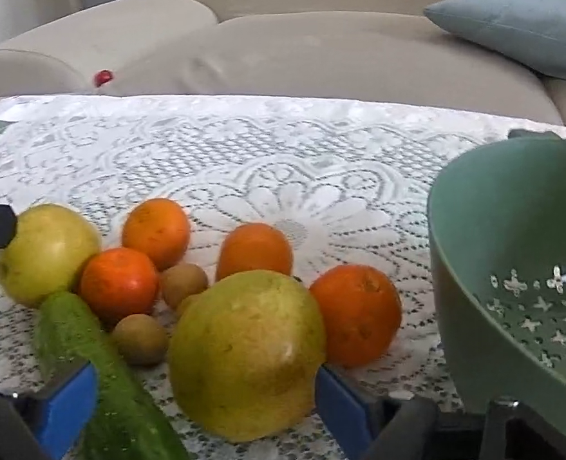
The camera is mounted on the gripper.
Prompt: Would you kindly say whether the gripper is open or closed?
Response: The gripper is open.

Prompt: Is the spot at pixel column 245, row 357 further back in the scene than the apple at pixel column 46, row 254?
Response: no

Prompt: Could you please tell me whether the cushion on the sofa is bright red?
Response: No, it isn't.

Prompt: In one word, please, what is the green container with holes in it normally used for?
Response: Draining

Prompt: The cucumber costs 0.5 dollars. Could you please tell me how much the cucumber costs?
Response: The cucumber costs 0.5 dollars.

